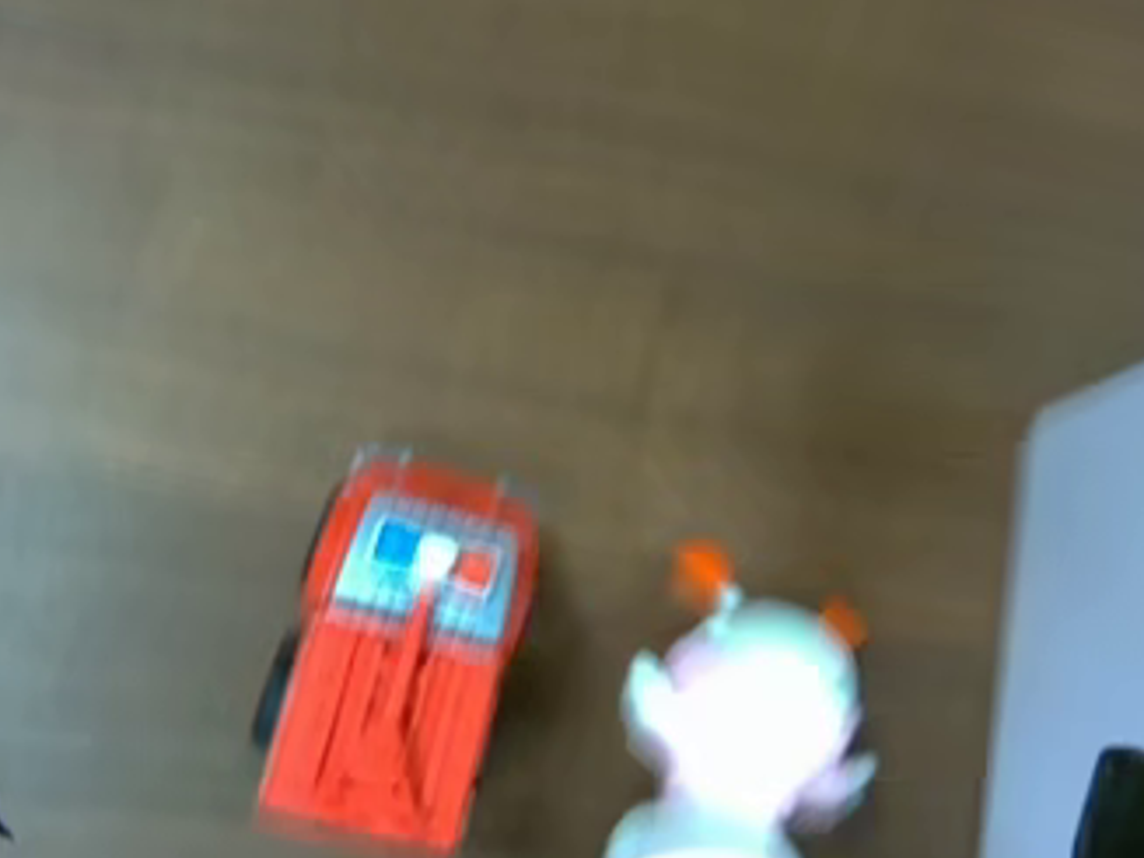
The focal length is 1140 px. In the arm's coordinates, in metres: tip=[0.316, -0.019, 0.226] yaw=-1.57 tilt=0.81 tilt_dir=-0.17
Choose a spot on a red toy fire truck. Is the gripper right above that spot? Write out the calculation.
Red toy fire truck: pixel (372, 726)
Going straight down, the gripper lands at: (406, 802)
Error right in the picture ≈ -0.009 m
Error up in the picture ≈ 0.016 m
Picture right, in the arm's axes = (cos(yaw), sin(yaw)) = (cos(-1.57), sin(-1.57)) = (0.001, -1.000)
Picture up, in the arm's axes = (-sin(yaw), cos(yaw)) = (1.000, 0.001)
Move = error right · picture right + error up · picture up = -0.009 · (0.001, -1.000) + 0.016 · (1.000, 0.001) = (0.016, 0.009) m
New position = tip + move = (0.316, -0.019) + (0.016, 0.009) = (0.332, -0.010) m
Distance to move = √(0.016² + 0.009²) = 0.018 m
Lined up (within 0.02 m)? 0.018 < 0.02, so yes
